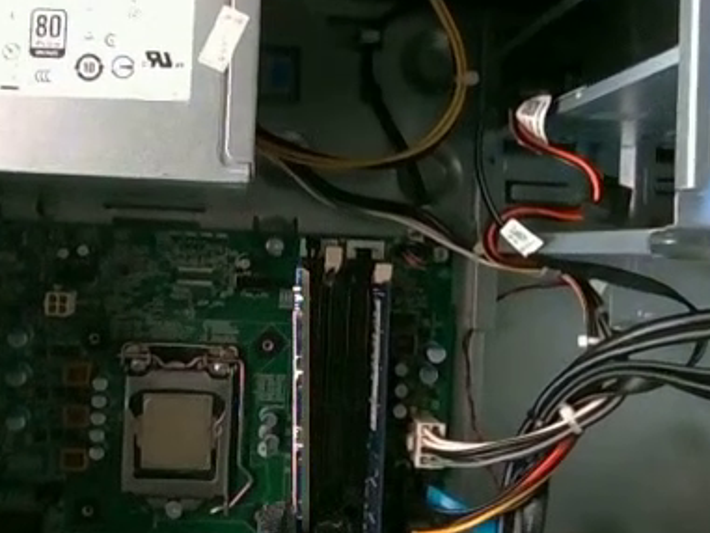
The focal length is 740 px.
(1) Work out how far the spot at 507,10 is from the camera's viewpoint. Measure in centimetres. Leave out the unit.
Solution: 33
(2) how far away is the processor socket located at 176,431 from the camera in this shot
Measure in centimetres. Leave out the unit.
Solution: 31
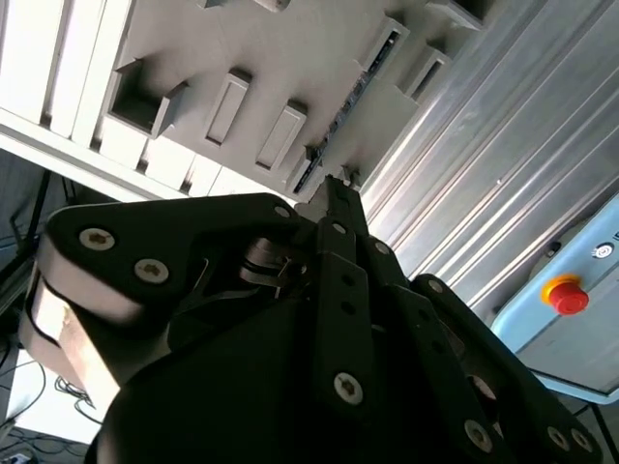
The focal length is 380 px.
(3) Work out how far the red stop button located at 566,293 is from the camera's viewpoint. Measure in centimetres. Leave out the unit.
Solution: 33
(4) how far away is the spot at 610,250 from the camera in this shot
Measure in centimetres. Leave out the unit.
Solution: 33
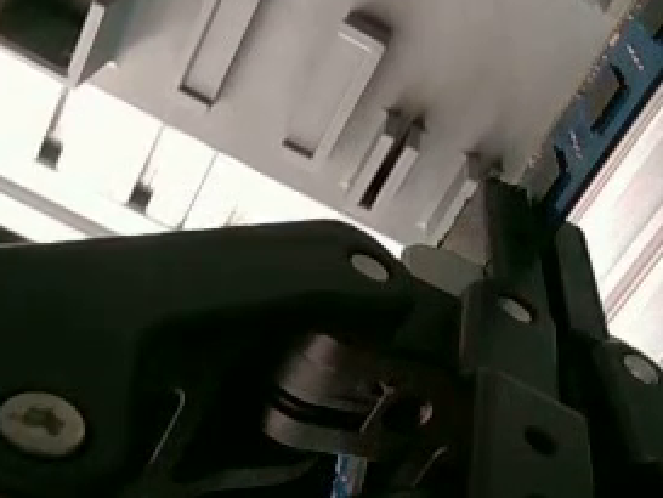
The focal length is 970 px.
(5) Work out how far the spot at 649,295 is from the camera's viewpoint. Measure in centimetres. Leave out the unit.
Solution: 40
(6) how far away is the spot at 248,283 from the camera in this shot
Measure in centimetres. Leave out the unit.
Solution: 11
